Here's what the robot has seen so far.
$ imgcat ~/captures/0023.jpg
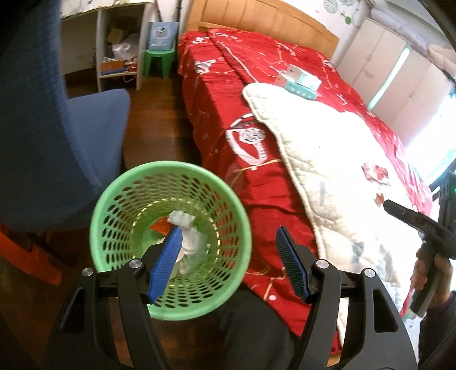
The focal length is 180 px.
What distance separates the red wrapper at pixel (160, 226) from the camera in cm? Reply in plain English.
Depth: 44.3 cm.
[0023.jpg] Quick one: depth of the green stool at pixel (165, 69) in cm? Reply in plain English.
127.3 cm from the camera.
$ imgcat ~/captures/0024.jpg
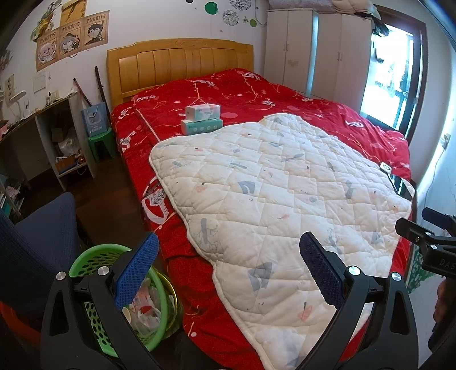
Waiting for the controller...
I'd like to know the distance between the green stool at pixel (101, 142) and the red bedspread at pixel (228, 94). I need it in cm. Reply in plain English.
roughly 128.6 cm
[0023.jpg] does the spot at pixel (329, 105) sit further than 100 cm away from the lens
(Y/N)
N.
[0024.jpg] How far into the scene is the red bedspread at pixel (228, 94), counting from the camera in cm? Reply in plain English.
138.0 cm or so.
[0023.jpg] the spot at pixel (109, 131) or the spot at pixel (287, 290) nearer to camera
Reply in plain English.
The spot at pixel (287, 290) is closest.
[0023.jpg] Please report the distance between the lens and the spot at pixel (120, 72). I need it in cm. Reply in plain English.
That's 97.7 cm.
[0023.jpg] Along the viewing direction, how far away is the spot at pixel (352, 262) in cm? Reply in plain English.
Approximately 21.9 cm.
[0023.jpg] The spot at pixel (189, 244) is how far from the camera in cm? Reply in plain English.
Roughly 43.1 cm.
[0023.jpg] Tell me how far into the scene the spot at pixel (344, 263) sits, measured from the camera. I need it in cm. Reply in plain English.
I'd say 22.0 cm.
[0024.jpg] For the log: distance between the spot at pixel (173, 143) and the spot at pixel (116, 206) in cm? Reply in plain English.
Best guess: 80.0 cm.
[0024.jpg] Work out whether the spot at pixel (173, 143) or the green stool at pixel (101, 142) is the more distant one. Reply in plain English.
The green stool at pixel (101, 142) is deeper.
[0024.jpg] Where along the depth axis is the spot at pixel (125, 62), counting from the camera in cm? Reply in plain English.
Somewhere near 113.9 cm.
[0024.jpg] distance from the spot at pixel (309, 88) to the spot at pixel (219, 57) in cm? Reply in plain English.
Roughly 118.5 cm.
